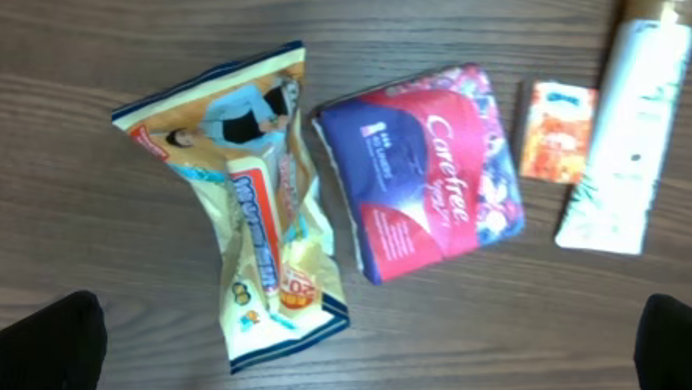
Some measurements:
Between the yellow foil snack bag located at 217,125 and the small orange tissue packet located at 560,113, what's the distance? approx. 25.2 centimeters
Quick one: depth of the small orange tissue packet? approx. 38.6 centimeters
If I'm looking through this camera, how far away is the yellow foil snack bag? approx. 32.2 centimeters
